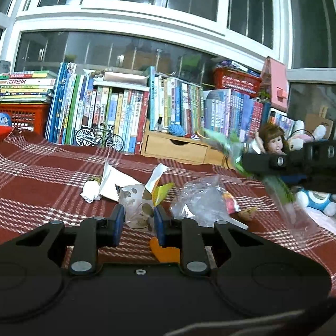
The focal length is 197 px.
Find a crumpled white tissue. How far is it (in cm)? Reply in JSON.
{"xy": [91, 192], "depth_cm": 31.8}
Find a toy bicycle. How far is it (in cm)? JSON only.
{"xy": [99, 136], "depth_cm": 70.5}
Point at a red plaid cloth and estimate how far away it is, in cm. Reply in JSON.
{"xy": [9, 180], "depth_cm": 32.9}
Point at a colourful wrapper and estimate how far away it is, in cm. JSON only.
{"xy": [231, 202], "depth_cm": 38.6}
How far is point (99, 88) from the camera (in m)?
0.67
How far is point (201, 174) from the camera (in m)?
0.59
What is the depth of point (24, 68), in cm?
86.1
